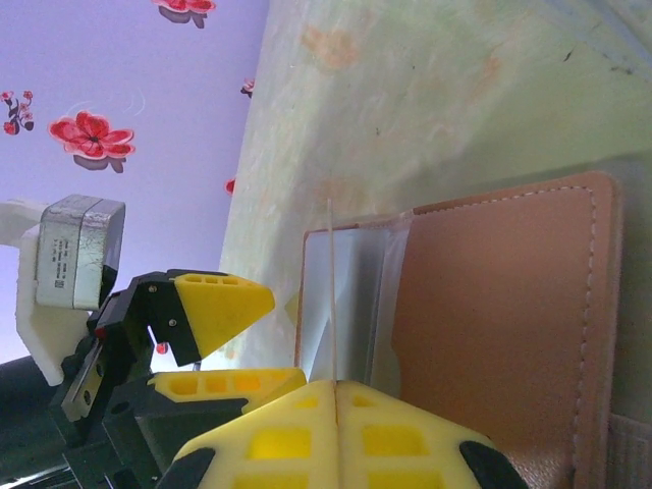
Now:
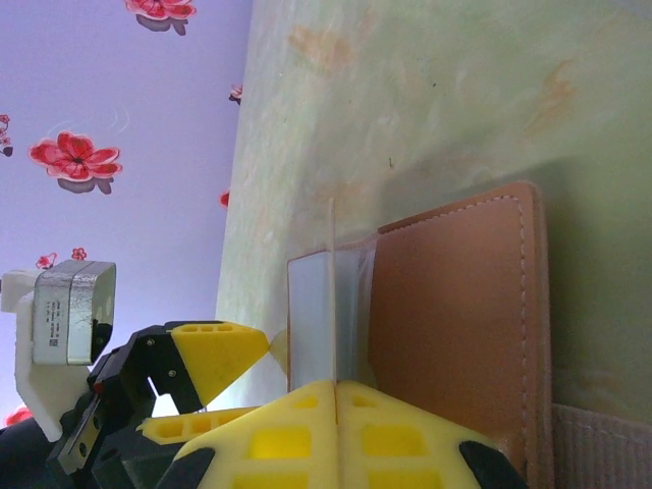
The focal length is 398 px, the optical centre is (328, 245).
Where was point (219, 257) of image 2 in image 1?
[221, 241]
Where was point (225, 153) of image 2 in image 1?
[234, 142]
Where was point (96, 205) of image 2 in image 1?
[108, 182]
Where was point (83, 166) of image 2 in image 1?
[98, 145]
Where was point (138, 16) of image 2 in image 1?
[160, 8]
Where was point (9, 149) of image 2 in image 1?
[30, 123]
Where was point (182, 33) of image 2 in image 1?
[201, 26]
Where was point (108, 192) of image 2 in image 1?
[120, 171]
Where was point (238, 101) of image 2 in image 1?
[250, 94]
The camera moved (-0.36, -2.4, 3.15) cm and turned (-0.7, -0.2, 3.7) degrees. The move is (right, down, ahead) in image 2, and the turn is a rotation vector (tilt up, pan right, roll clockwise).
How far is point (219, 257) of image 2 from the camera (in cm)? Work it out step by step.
Match in image 1: (221, 241)
Lens distortion: small
Corrected for the turn = (221, 241) rotated by (0.7, 0.2, -3.7) degrees = (222, 243)
Shift in y = 243 − 257 = -14 px
Pixels from centre = 243 − 245 = -2 px
Depth = (focal length × move down − pixels from centre × move ahead) / shift = (398 × (-2.4) − (-2) × 3.15) / (-14) = (-955.2 − (-6.3)) / (-14) = -948.9 / (-14) = 67.8 cm
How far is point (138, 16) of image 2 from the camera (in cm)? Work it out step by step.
Match in image 1: (160, 8)
Lens distortion: small
Corrected for the turn = (160, 8) rotated by (0.7, 0.2, -3.7) degrees = (145, 13)
Shift in x = 145 − 138 = 7 px, too small to triangulate
Depth by eye ≈ 60.0 cm
